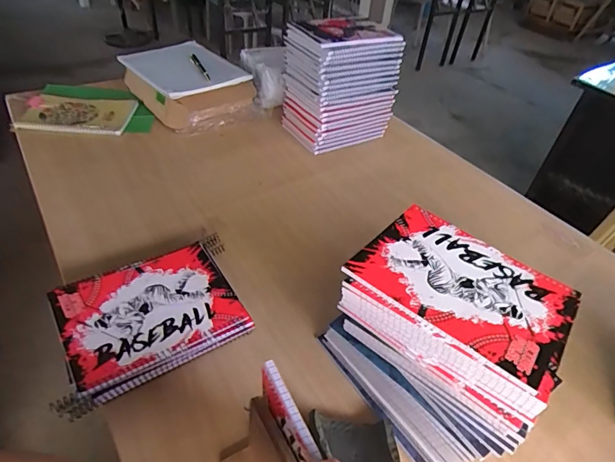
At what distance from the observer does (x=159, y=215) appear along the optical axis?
72.8cm

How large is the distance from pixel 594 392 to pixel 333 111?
2.187ft

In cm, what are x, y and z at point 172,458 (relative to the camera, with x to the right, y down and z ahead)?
(-13.8, 23.4, 41.8)

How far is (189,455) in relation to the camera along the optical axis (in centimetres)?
42.2

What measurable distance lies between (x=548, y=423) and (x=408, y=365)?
0.709 feet

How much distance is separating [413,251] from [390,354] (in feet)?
0.37

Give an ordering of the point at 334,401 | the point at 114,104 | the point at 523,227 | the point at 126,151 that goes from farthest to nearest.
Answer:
the point at 114,104
the point at 126,151
the point at 523,227
the point at 334,401

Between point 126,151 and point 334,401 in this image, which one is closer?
point 334,401

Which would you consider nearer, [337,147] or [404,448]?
[404,448]

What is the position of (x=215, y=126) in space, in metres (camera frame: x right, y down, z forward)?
(-0.224, -0.255, 0.992)

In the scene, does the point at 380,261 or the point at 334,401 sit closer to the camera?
the point at 380,261

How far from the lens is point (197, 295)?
1.753 ft

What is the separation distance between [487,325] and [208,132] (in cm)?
79.4

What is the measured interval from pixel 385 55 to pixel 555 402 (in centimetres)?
70.9

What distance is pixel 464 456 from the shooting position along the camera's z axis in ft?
1.29

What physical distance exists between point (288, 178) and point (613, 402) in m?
0.64

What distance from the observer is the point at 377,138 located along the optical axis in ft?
3.28

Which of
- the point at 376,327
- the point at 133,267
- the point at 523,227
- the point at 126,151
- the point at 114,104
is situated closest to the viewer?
the point at 376,327

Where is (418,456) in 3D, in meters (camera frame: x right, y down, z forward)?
(0.121, 0.246, 0.445)

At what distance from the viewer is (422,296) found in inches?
15.41

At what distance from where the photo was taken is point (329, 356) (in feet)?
1.78

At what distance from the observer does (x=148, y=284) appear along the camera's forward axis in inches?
21.16

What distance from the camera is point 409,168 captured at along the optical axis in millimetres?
871
